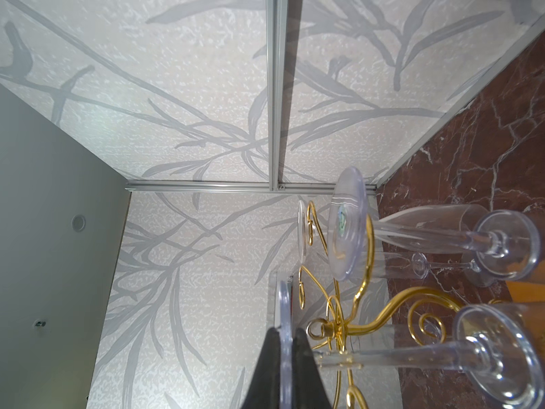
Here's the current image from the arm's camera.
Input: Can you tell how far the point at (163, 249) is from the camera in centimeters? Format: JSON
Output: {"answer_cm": 84.9}
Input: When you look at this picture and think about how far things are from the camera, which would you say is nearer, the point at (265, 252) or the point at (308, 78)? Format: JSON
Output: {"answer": "point at (308, 78)"}
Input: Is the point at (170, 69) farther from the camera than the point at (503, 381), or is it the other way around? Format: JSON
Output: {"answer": "point at (170, 69)"}
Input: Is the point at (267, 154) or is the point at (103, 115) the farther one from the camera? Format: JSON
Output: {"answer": "point at (267, 154)"}
